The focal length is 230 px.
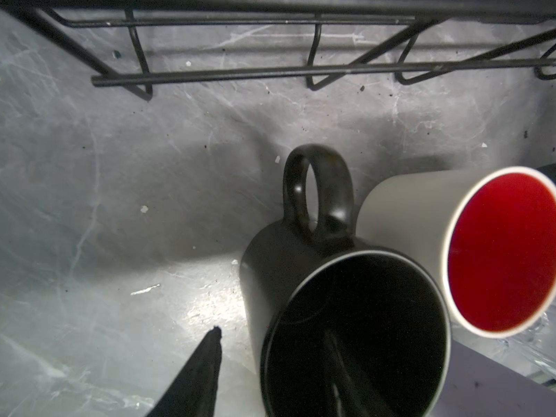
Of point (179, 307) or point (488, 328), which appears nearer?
point (488, 328)

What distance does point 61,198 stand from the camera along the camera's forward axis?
0.464 feet

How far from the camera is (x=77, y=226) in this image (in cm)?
14.5

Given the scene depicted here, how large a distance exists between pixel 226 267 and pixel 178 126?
9.7 centimetres

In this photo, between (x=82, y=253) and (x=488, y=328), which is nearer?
(x=488, y=328)

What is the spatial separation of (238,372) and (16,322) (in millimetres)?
148

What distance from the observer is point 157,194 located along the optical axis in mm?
154

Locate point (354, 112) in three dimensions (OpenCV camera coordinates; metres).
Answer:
(0.059, -0.070, 0.183)

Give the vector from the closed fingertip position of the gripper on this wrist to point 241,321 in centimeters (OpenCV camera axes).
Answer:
(-2.5, 2.8, 8.1)

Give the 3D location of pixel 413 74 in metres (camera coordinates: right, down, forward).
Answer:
(0.109, -0.101, 0.192)

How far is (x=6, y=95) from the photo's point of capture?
131 millimetres

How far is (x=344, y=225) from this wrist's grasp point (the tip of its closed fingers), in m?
0.055

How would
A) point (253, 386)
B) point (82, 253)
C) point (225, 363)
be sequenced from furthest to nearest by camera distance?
point (253, 386) → point (82, 253) → point (225, 363)

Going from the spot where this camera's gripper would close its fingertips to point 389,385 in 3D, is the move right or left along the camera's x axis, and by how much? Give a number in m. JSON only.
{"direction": "right", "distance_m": 0.056}

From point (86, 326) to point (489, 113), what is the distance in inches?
14.03

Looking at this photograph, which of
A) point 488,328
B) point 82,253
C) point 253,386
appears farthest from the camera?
point 253,386

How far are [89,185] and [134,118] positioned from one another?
49 millimetres

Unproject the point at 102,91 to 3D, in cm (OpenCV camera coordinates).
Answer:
(-10.9, -6.8, 14.2)

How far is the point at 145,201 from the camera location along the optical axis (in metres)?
0.153

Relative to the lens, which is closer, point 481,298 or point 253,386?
point 481,298

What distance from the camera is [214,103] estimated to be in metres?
0.158

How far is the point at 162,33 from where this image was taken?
0.147m

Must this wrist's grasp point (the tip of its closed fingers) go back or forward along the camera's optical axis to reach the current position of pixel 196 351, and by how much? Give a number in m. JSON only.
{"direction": "back", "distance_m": 0.018}

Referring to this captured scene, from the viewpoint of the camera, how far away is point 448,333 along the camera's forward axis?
0.095 metres

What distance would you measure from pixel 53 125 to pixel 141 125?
4.8 centimetres

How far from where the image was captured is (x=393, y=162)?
0.638 ft

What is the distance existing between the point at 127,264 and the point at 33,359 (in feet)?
0.262
